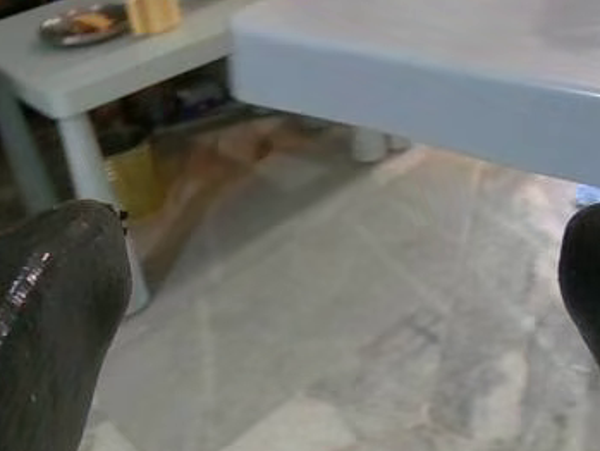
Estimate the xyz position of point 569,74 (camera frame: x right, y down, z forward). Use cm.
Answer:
(11.2, -6.3, 28.9)

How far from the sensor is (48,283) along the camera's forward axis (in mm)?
75

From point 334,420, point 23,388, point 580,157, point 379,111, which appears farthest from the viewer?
point 334,420

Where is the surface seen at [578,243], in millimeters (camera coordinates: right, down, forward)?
(39, 3, 99)

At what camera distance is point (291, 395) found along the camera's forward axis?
3.747 feet

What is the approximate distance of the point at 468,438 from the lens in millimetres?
1046

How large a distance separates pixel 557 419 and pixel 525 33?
0.865 m

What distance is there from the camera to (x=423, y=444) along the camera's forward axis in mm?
1045

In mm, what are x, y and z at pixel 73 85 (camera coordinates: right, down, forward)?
(-352, -217, 1085)

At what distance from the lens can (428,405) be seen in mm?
1100

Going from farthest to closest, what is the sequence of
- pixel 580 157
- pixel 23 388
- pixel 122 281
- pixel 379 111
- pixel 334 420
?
pixel 334 420, pixel 379 111, pixel 580 157, pixel 122 281, pixel 23 388

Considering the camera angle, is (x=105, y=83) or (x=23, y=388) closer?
(x=23, y=388)

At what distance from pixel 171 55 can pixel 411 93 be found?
0.908 meters

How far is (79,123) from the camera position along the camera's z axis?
1103 mm

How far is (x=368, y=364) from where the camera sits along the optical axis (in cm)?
117.4

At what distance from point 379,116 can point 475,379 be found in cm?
88.5

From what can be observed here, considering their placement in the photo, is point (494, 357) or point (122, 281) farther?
point (494, 357)

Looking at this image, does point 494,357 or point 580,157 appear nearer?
point 580,157

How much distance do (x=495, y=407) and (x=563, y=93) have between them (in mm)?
888

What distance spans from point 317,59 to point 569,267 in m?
0.262

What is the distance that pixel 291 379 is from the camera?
1.168 m

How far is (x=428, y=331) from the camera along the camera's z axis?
122.0 centimetres
